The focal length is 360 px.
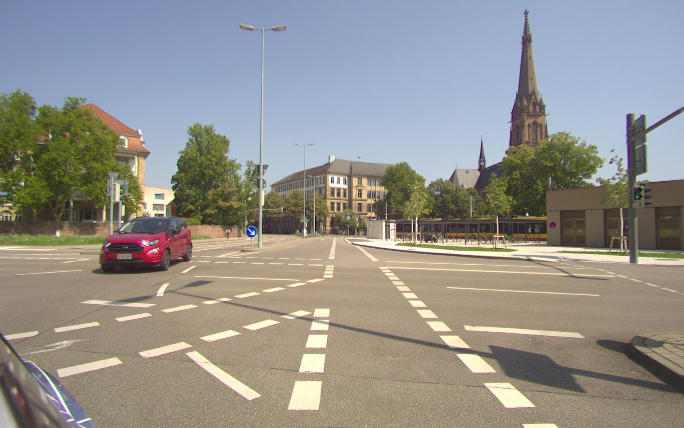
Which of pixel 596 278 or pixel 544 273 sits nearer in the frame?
pixel 596 278

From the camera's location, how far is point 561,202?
2899cm

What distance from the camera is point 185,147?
74328 millimetres

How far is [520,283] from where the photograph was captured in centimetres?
896

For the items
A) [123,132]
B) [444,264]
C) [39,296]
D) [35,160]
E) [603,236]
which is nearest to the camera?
[39,296]

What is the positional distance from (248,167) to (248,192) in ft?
16.4

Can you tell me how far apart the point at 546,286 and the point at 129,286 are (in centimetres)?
1007

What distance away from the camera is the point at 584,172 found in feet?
234

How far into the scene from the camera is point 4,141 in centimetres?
4235

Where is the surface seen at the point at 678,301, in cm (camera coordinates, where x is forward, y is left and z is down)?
(687, -662, 167)

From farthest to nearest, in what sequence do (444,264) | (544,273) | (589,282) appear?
1. (444,264)
2. (544,273)
3. (589,282)

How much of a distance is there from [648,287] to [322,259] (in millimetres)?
10713

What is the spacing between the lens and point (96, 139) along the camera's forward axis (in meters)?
52.2

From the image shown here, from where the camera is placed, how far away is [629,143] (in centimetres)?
1512

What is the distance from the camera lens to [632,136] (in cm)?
1499

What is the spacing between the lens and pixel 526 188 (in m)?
75.3

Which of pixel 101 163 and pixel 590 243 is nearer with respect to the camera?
pixel 590 243

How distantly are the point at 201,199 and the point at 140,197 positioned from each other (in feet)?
55.8

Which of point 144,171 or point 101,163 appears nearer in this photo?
point 101,163

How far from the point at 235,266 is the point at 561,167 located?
76.2 m

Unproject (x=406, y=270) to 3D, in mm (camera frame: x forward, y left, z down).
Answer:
(11489, -2254, 1803)

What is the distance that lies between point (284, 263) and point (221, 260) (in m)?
2.93

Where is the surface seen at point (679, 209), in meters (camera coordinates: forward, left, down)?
(23.46, -22.60, -0.24)
